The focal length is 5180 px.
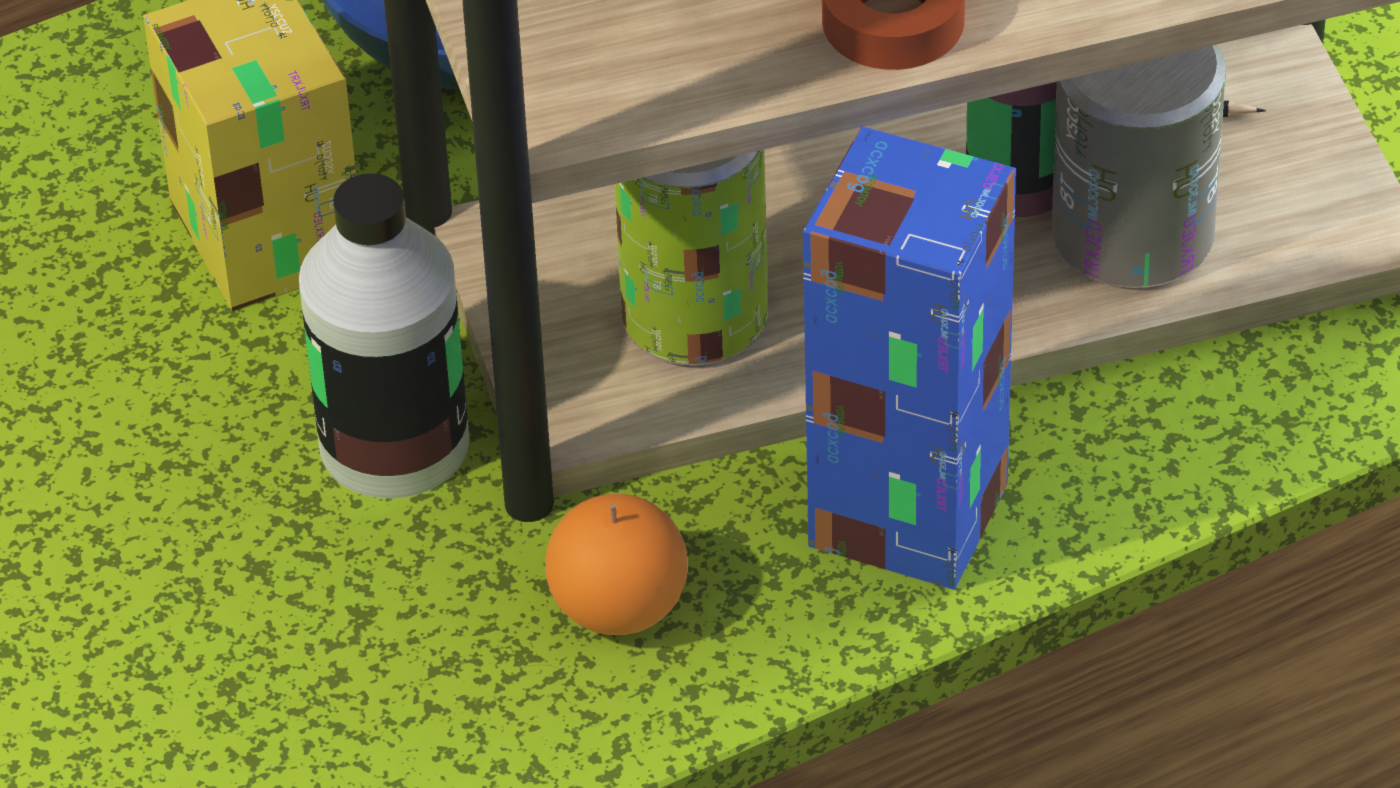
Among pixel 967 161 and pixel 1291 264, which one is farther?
pixel 1291 264

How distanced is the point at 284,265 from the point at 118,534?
160mm

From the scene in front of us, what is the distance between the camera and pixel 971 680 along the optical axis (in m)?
2.242

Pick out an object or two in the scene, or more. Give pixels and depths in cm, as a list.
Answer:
- can [1139,168]: 227.8 cm

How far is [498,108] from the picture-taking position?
6.855 ft

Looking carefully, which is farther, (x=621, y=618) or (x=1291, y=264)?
(x=1291, y=264)

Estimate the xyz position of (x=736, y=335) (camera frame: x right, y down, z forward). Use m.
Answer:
(0.016, -0.026, 2.305)

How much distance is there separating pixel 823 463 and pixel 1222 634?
1.162 m

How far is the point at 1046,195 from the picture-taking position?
93.13 inches

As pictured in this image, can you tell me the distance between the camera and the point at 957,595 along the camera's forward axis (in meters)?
2.244

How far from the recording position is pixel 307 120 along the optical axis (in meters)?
2.305

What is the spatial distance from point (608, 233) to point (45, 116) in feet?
0.944

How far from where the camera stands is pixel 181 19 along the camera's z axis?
232.4cm

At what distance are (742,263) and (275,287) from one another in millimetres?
233

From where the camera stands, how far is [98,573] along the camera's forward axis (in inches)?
89.20

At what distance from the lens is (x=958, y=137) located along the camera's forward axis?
7.899ft

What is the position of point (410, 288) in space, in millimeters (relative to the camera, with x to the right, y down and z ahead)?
(-123, -45, 2210)
